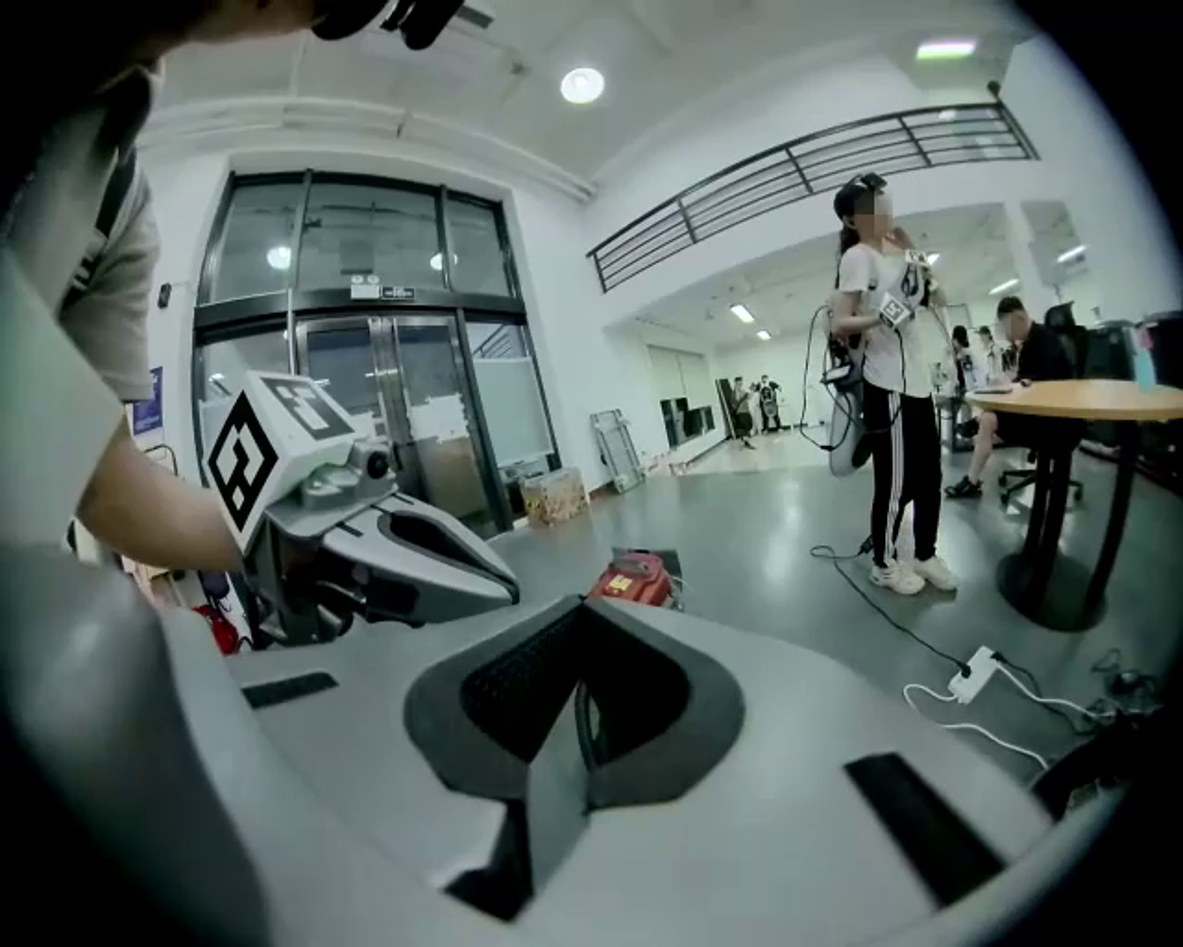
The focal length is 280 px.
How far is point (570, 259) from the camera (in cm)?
363.3
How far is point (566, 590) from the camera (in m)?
1.61
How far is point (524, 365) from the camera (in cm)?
341.1
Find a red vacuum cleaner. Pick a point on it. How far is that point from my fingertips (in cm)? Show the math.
Where the fingertips would meet: at (567, 594), depth ≈ 10.7 cm
Red vacuum cleaner: at (638, 579), depth ≈ 80.4 cm
Forward = object depth − fingertip depth = 80.4 − 10.7 = 69.7 cm
Right of the fingertips ≈ 17.0 cm
Down from the fingertips ≈ 30.2 cm
Straight-line distance = √(forward² + right² + down²) = √(69.7² + 17.0² + 30.2²) = 77.8 cm
